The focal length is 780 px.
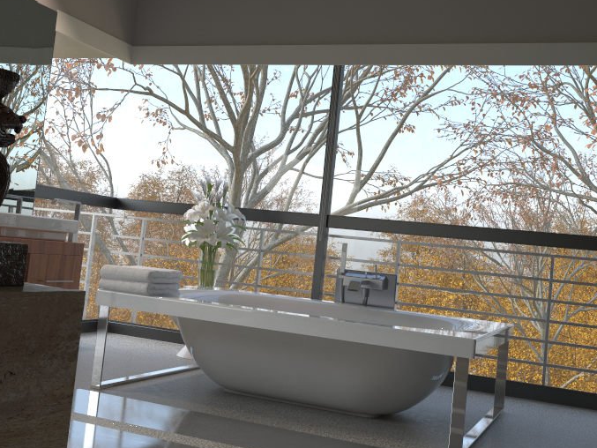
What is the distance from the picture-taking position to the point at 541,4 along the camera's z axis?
5169mm

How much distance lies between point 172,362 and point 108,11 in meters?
2.79

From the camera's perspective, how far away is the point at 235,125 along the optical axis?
1709cm

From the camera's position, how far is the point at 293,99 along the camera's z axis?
7968 mm

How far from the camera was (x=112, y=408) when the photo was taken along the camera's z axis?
3629 mm

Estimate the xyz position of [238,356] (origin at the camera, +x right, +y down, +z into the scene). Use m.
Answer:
(-0.31, 0.68, 4.05)

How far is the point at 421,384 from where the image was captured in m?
3.86

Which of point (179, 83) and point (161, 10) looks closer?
point (161, 10)

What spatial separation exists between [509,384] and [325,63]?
2586mm

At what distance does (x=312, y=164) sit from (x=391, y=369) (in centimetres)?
412

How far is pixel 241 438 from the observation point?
331cm

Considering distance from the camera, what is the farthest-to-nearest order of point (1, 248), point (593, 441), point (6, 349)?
point (593, 441) > point (1, 248) > point (6, 349)

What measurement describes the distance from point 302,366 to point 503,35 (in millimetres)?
2755

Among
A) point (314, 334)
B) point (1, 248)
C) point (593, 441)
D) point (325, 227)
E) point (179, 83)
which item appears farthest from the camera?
point (179, 83)

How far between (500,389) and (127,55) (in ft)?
12.7

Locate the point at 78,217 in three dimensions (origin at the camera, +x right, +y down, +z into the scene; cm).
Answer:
(-154, -5, 548)

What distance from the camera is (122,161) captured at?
357 inches

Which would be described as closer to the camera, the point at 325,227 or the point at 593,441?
the point at 593,441

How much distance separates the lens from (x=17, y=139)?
206 inches

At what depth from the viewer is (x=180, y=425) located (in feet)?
11.3

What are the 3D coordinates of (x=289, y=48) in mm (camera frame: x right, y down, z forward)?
(-66, -1317, 5833)

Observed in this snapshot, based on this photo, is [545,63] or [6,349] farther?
[545,63]

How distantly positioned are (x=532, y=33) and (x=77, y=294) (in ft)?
14.8
